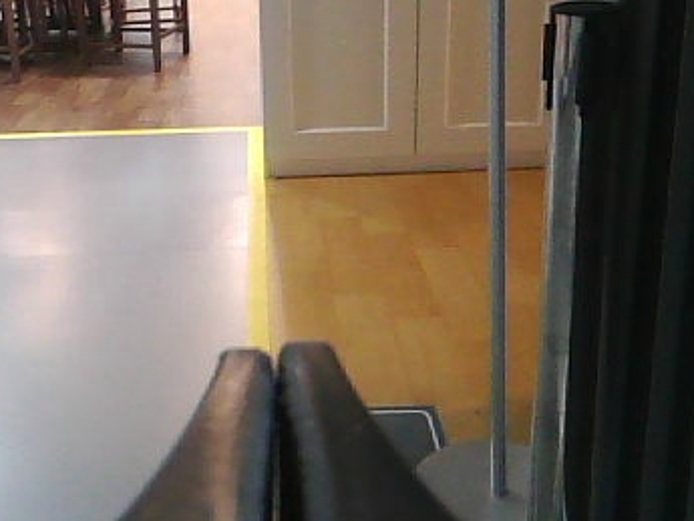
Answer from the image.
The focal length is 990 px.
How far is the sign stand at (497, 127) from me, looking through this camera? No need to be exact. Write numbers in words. one hundred thirty-one centimetres
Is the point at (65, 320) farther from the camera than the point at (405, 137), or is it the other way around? the point at (405, 137)
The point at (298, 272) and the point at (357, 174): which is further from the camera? the point at (357, 174)
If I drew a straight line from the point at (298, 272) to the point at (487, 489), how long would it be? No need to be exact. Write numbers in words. ninety-seven centimetres
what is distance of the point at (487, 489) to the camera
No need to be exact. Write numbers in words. one hundred sixty-seven centimetres
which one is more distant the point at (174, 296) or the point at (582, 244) the point at (174, 296)
